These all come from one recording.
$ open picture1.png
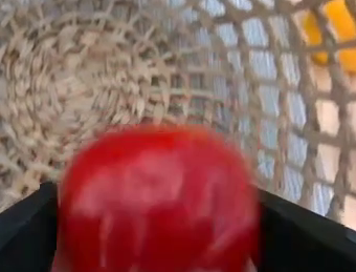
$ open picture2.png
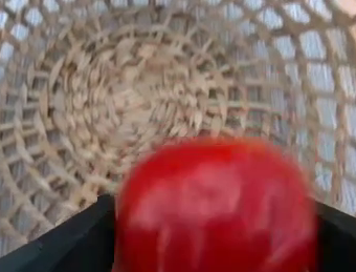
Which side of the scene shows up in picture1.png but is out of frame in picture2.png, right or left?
Right
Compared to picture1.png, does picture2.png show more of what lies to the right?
No
